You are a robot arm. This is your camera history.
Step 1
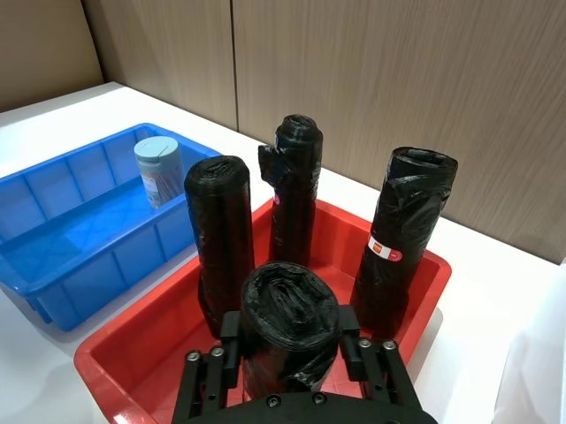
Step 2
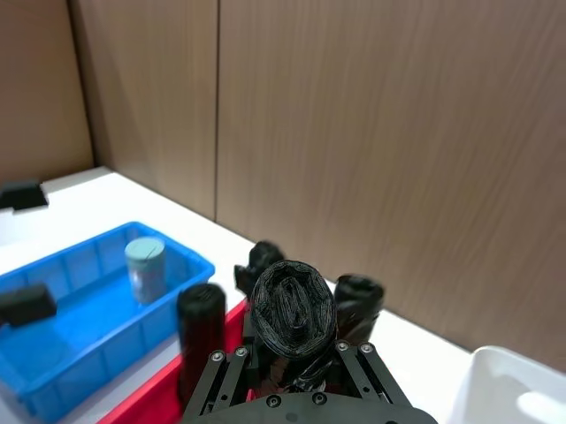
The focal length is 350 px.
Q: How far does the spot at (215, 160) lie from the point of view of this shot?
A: 623 mm
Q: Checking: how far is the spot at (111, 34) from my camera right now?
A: 647 mm
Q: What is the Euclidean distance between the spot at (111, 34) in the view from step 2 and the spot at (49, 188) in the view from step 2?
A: 340 mm
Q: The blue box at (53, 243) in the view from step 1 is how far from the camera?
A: 382 mm
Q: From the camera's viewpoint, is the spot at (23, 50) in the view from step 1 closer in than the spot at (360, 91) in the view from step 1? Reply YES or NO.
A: NO
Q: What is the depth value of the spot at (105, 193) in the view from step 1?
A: 453 mm
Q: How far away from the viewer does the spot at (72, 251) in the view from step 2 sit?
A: 458 mm
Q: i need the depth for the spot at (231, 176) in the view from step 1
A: 213 mm
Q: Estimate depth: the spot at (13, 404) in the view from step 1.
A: 261 mm
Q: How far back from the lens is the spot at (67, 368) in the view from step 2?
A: 317 mm
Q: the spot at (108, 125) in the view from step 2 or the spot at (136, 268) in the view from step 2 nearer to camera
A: the spot at (136, 268) in the view from step 2
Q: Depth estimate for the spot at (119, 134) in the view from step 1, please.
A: 439 mm
